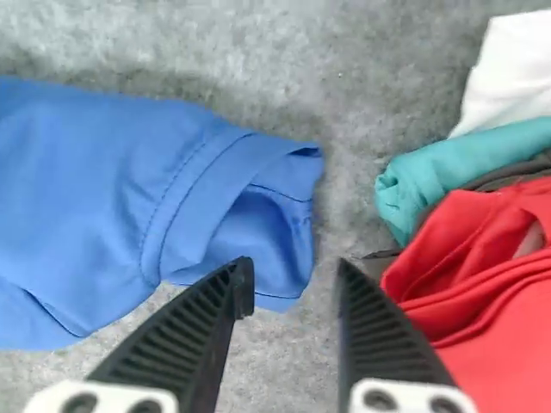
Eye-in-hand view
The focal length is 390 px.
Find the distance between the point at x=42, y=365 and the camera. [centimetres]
24.7
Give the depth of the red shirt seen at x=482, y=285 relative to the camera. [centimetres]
12.5
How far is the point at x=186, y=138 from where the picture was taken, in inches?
6.5
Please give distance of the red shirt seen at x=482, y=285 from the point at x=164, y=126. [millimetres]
134
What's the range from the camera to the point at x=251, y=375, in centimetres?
24.4
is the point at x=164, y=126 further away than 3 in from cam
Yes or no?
Yes
